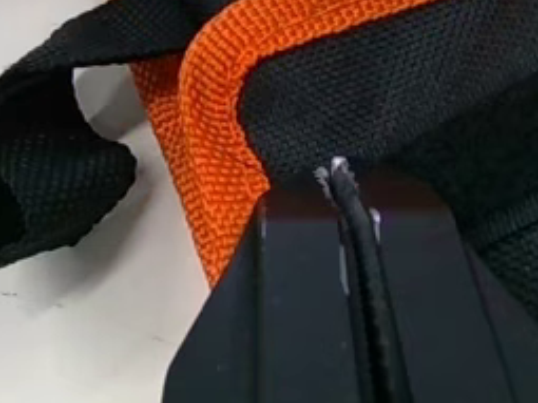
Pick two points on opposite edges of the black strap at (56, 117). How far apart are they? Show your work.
True size: about 2.4 cm
Edge pixels: (8, 69), (127, 188)
Size in the image = sqrt((127 - 8)^2 + (188 - 69)^2) = 168 px
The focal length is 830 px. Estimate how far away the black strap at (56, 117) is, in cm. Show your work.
Depth = focal length * true size / size in the image = 830 * 2.4 / 168 = 11.9 cm
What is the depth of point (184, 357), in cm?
6.7
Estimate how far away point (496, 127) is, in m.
0.100
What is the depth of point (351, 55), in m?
0.110
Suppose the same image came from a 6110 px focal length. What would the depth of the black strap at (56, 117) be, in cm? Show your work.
Depth = focal length * true size / size in the image = 6110 * 2.4 / 168 = 87.3 cm
